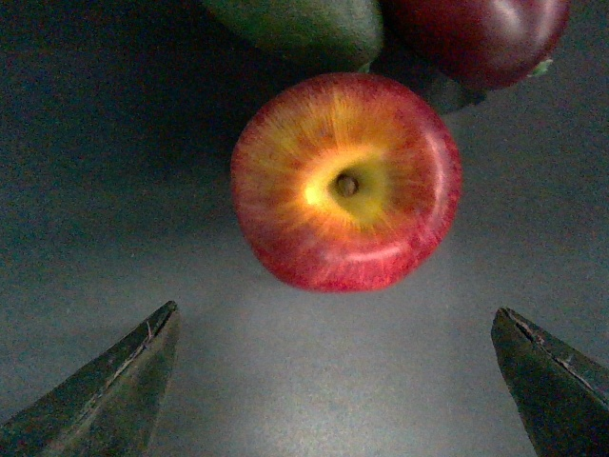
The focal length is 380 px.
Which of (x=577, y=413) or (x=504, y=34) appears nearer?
(x=577, y=413)

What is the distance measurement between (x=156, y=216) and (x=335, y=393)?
121 millimetres

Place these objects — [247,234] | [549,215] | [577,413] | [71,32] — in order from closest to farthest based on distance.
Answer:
[577,413] → [247,234] → [71,32] → [549,215]

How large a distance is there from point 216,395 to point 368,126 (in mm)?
143

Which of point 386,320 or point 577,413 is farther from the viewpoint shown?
point 386,320

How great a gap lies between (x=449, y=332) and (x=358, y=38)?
0.472 feet

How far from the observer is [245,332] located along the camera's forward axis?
179 millimetres

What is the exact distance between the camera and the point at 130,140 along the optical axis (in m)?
0.17

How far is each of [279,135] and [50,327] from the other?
0.14 m

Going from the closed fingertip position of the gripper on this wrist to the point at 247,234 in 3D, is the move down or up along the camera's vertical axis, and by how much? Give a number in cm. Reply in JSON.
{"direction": "up", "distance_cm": 2.2}

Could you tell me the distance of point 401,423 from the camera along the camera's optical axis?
19.3 cm

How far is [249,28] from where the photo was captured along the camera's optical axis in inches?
5.39

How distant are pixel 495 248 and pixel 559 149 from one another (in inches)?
2.39

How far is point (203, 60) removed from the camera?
16.7 centimetres

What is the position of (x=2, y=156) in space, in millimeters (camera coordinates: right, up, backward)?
(-129, 33, -160)

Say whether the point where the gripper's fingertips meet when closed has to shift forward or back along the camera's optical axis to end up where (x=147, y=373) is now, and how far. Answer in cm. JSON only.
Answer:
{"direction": "back", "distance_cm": 1.9}

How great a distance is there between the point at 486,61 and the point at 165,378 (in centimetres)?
15.1

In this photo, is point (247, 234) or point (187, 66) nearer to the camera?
point (247, 234)

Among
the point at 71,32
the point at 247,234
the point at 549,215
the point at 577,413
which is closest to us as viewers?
the point at 577,413

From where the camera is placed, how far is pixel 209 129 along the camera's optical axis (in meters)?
0.17

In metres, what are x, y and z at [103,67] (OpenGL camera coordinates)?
(-0.087, 0.072, -0.162)

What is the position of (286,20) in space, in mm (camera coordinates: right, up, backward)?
(-6, 73, -129)

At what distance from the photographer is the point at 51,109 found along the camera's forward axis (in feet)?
0.53

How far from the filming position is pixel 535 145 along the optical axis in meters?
0.19

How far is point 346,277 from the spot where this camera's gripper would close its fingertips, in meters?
0.02

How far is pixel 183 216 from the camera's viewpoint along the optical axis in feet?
0.56

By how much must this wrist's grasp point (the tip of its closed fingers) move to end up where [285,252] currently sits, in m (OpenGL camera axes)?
(-0.013, 0.017, -0.013)
